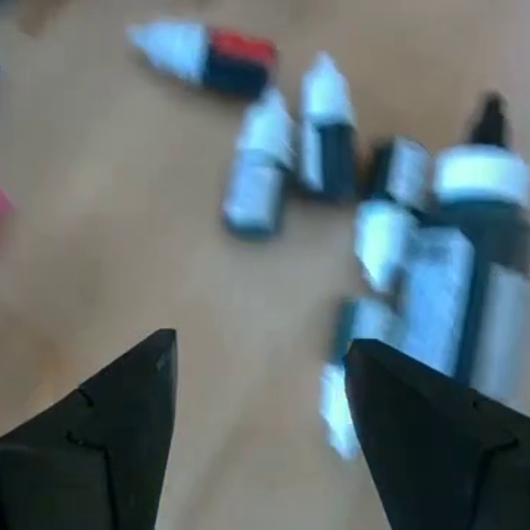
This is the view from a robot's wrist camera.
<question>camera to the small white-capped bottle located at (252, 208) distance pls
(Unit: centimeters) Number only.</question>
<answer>14.8</answer>
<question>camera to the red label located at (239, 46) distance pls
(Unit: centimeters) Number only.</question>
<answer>15.5</answer>
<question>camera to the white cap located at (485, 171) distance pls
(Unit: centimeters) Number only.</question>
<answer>14.2</answer>
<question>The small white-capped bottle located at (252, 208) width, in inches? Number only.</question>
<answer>0.7</answer>
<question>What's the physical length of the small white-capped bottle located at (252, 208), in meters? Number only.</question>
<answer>0.052</answer>
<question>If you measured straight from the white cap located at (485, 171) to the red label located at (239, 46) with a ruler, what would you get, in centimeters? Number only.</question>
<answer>8.6</answer>
